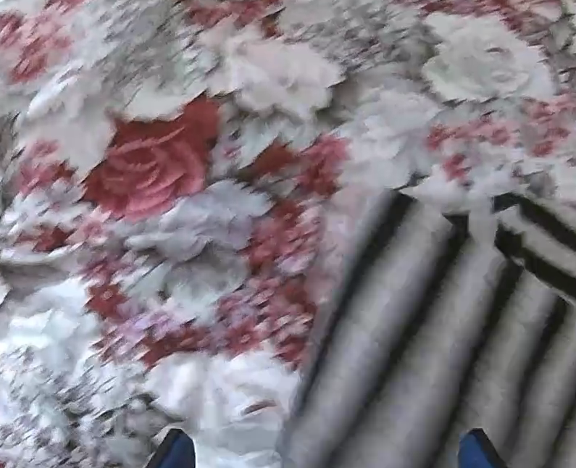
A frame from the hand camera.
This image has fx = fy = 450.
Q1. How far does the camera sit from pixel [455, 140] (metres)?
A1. ~0.236 meters

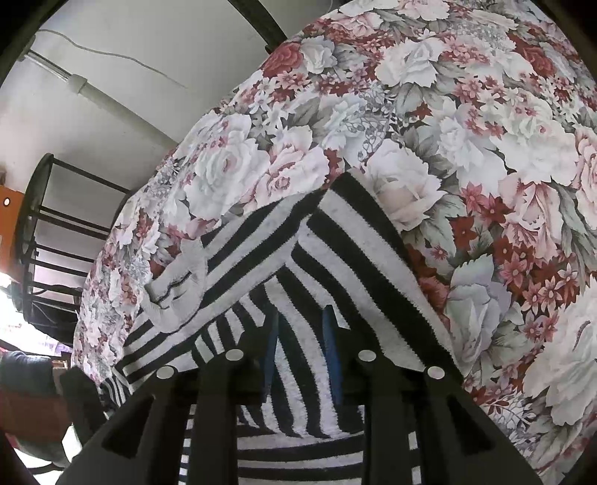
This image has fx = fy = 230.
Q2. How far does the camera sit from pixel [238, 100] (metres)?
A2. ~0.205 meters

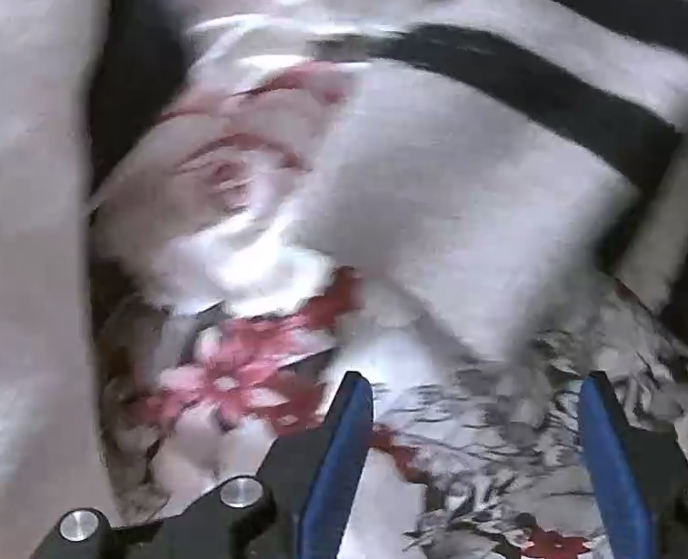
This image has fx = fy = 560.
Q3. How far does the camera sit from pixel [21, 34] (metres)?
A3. ~0.116 meters

